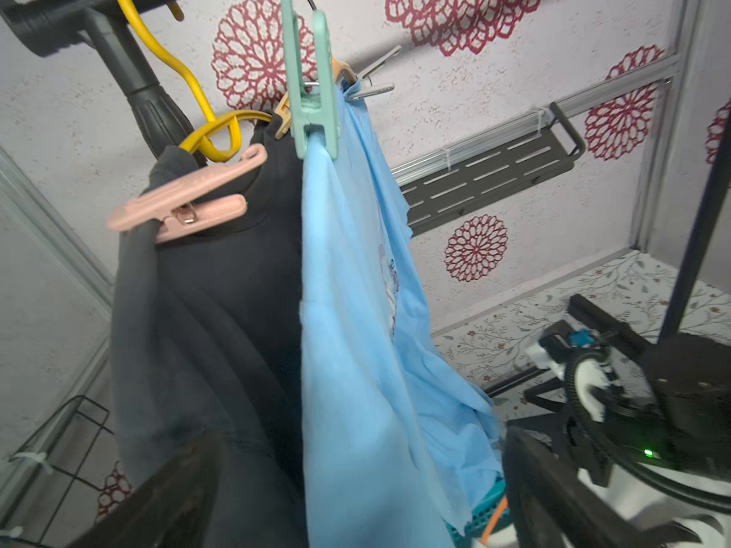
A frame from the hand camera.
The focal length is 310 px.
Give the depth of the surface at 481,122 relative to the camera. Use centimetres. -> 59.0 centimeters.
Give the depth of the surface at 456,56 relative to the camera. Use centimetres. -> 52.3 centimeters.
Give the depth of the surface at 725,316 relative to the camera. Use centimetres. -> 59.9 centimeters.
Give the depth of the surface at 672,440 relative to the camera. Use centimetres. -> 25.1 centimeters.
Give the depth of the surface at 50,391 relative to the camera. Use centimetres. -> 42.5 centimeters.
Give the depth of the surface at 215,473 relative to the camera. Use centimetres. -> 9.0 centimeters.
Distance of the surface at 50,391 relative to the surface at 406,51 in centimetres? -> 70.7 centimeters.
